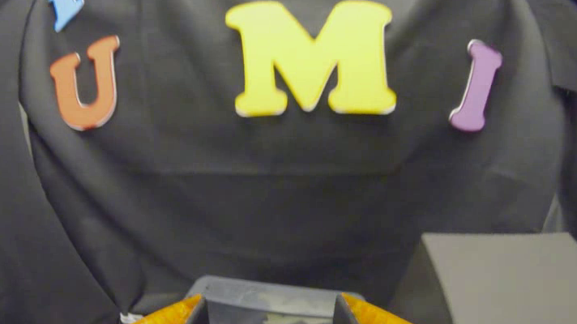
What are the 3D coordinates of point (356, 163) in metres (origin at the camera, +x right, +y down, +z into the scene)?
(0.168, 0.000, 0.639)

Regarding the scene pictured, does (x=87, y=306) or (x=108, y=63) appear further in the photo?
(x=87, y=306)

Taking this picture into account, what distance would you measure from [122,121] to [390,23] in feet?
2.420

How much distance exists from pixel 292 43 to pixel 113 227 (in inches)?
35.17

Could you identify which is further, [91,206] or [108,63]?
[91,206]

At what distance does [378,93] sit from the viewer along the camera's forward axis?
0.558m

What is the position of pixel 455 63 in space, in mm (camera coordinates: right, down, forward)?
(415, -302, 506)

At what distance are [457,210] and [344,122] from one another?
0.472 m

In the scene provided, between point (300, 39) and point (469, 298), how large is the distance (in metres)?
0.613

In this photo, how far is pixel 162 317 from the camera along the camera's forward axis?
0.098 metres

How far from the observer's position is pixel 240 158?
2.140 ft

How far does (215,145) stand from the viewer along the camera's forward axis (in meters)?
0.642

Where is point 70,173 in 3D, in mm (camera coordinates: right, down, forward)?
(-725, 10, 648)

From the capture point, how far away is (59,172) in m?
0.646

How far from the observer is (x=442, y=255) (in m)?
0.316

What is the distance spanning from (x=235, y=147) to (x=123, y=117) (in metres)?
0.342

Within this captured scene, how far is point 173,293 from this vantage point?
90.1 cm

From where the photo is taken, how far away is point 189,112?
1.998ft

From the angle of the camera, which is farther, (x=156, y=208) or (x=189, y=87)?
(x=156, y=208)

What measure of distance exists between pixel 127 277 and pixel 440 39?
57.29 inches

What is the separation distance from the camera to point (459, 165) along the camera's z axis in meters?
0.618
